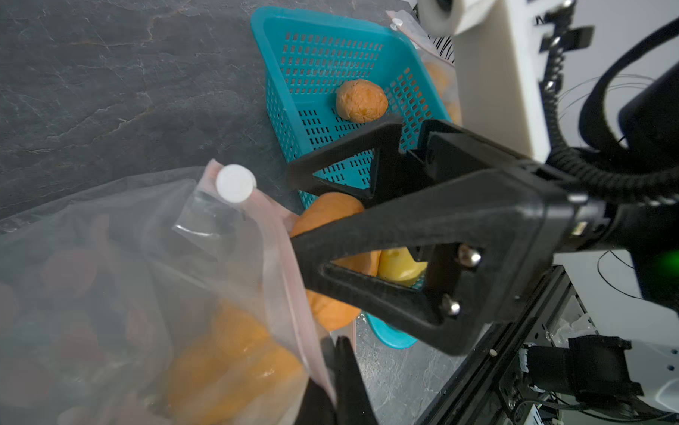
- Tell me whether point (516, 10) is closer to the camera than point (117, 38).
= Yes.
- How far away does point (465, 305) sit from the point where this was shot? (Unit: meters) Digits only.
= 0.088
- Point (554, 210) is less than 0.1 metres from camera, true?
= Yes.
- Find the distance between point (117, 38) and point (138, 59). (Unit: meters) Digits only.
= 0.029
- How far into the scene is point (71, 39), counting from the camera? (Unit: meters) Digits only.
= 0.258
